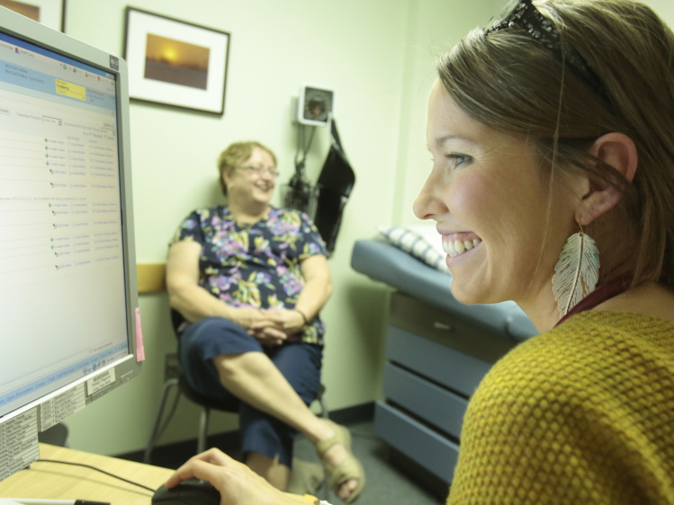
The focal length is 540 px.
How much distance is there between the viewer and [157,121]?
6.87 ft

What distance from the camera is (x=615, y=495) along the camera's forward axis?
1.29ft

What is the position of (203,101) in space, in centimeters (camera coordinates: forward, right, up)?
(217, -53, 60)

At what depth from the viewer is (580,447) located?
1.29ft

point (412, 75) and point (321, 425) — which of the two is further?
point (412, 75)

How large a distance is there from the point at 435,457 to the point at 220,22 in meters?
1.90

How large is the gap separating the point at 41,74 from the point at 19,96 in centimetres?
4

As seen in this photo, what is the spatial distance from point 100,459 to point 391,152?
2.21 m

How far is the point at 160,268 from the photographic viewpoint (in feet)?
7.02

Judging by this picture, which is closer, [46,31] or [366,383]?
[46,31]

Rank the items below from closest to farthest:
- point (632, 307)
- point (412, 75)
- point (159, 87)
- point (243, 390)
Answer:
point (632, 307)
point (243, 390)
point (159, 87)
point (412, 75)

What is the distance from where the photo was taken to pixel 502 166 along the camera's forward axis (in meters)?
0.65

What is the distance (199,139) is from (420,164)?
1.08 meters

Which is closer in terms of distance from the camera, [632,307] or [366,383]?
[632,307]

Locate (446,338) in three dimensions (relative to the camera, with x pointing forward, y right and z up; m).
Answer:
(2.08, 0.42, -0.33)

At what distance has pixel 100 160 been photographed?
26.6 inches

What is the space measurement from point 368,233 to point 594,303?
213 centimetres

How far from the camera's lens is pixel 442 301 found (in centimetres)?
199

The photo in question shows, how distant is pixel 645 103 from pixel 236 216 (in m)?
1.76

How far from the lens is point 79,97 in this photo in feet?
2.08

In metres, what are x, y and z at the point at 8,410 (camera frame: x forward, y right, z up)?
(0.56, -0.33, -0.16)

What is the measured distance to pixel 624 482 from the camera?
39cm

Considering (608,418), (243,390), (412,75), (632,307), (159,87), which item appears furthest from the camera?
(412,75)
